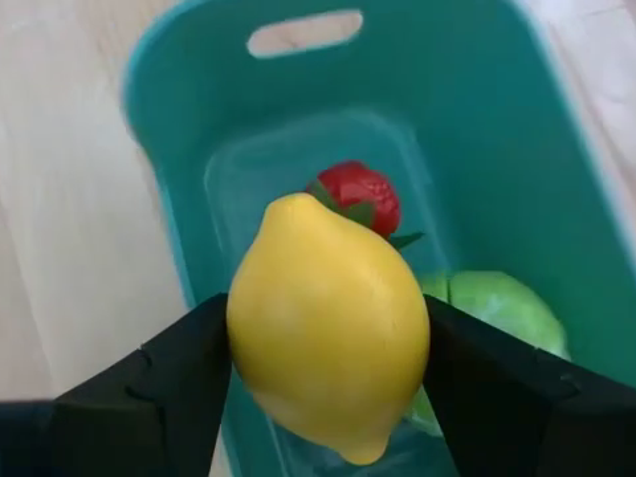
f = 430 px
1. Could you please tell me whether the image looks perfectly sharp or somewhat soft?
Somewhat soft and blurry.
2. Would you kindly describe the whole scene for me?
A dark gripper is holding a yellow lemon above a teal container with a handle slot. A red strawberry with green leaves and a rounded green item are inside the container, which sits on a pale wood-like surface.
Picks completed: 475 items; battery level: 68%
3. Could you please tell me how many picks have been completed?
475 items
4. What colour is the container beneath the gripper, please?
The container is teal green.
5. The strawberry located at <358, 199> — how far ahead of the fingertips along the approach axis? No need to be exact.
1in
